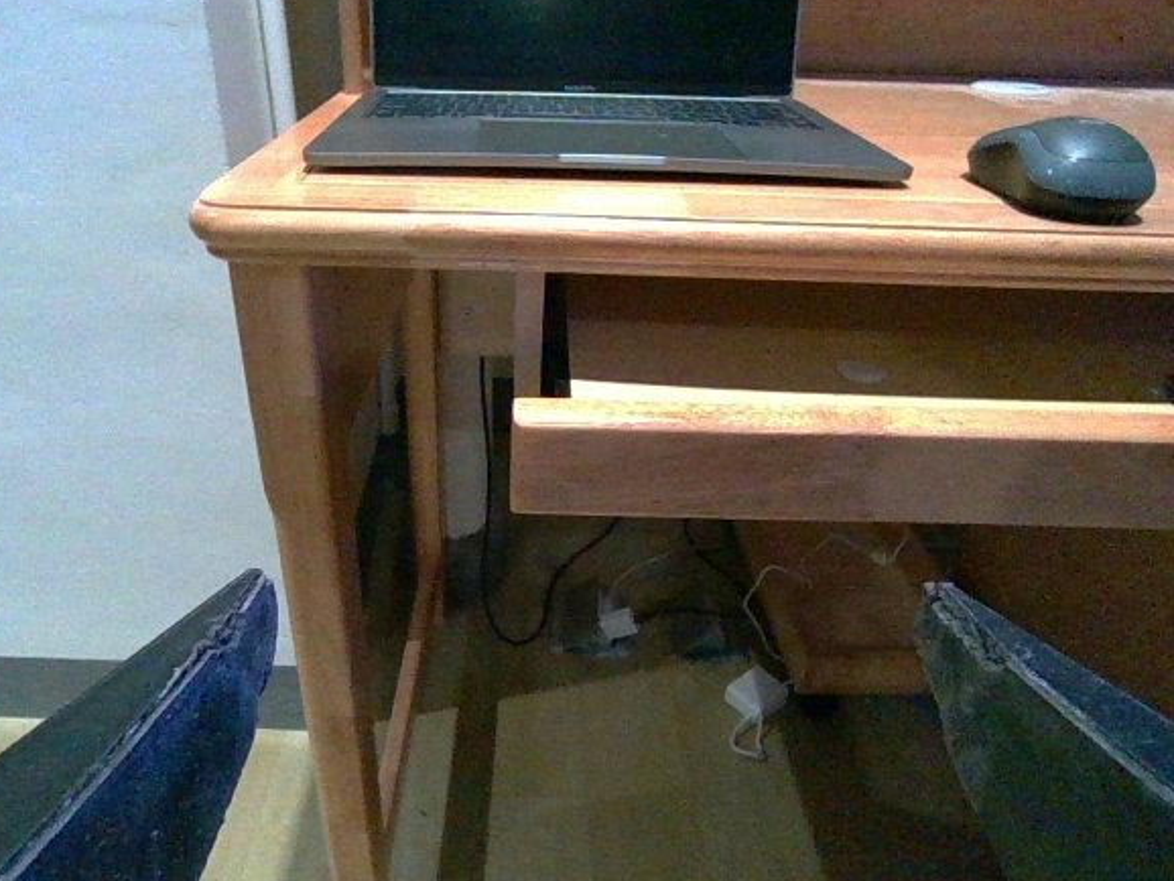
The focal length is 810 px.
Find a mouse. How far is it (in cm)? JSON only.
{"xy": [1073, 167], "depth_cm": 35.1}
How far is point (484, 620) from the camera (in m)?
1.121
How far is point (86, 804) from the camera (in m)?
0.064
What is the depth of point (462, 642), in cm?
108.1
